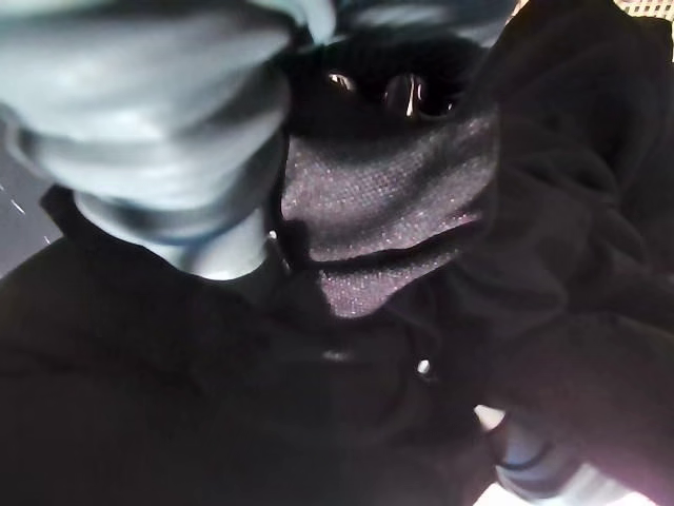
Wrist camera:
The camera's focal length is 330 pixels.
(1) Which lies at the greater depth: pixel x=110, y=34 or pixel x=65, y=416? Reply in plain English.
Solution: The farther one is pixel x=65, y=416.
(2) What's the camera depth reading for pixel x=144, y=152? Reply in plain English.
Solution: About 5.4 centimeters from the camera.
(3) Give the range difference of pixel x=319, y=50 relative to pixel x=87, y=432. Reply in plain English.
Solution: Approximately -2.2 centimeters.
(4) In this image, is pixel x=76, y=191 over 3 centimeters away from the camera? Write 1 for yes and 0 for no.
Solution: 1
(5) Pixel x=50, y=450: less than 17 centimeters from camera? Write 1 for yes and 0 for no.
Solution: 1
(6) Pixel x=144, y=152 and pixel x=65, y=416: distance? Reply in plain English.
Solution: Around 7.3 centimeters.
